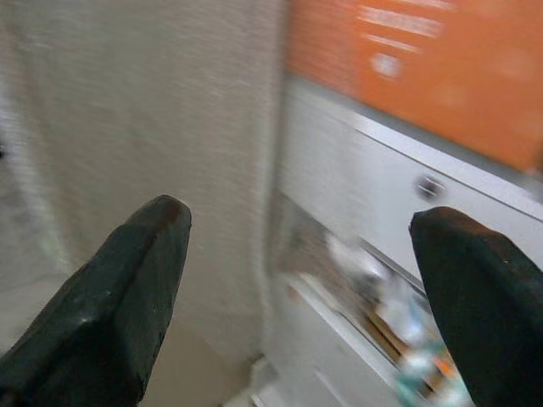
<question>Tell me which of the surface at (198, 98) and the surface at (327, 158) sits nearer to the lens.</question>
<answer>surface at (198, 98)</answer>
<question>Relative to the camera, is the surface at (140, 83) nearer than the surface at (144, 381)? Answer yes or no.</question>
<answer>no</answer>
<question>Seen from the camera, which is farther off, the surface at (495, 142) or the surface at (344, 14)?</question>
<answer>surface at (344, 14)</answer>
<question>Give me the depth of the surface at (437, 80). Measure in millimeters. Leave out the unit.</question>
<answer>269</answer>
